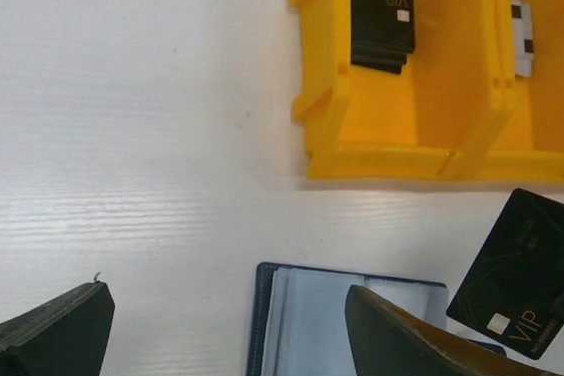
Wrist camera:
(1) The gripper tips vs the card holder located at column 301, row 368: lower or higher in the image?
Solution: higher
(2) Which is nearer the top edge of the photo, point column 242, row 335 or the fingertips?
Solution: the fingertips
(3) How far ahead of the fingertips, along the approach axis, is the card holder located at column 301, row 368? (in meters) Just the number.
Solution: 0.049
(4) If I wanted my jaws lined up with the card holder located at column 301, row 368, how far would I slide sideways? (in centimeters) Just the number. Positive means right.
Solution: +4.9
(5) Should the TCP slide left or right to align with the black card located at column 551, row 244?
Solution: right
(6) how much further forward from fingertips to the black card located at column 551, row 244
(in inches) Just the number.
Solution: 2.6
